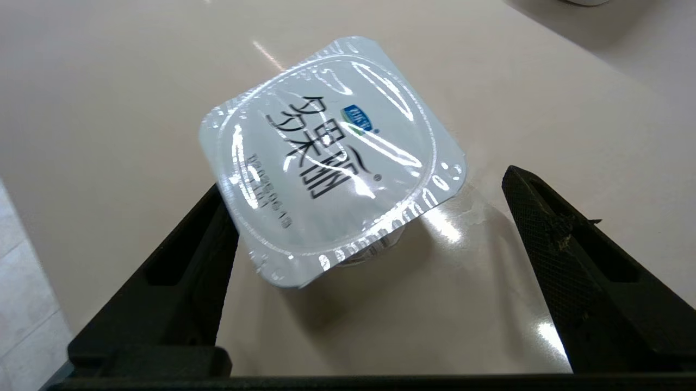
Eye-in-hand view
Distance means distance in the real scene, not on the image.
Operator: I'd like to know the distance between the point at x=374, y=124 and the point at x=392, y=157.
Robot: 1.3 centimeters
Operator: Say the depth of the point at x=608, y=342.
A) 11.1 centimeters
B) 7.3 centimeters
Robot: B
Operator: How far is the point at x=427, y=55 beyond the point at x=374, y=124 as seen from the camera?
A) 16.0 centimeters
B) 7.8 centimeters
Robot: B
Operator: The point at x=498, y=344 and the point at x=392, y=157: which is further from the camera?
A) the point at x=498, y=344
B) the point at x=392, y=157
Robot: A
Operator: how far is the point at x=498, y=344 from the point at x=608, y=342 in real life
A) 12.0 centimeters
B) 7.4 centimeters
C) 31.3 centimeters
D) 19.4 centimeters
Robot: B
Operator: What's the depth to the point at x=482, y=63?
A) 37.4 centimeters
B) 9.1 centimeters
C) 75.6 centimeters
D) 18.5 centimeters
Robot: D
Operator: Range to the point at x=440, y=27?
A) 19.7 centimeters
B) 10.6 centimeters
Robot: A
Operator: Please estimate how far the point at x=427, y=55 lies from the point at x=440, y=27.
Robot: 2.0 centimeters
